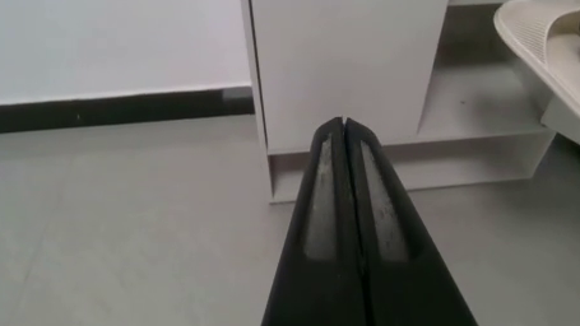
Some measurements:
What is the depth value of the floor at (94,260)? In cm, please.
65.0 centimetres

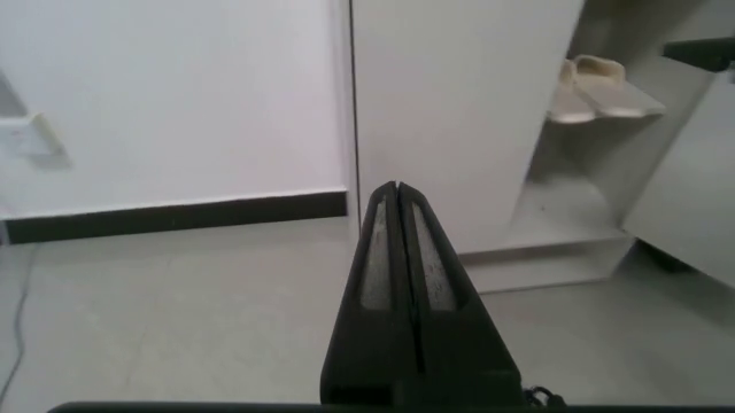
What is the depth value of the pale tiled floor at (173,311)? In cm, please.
65.3 centimetres

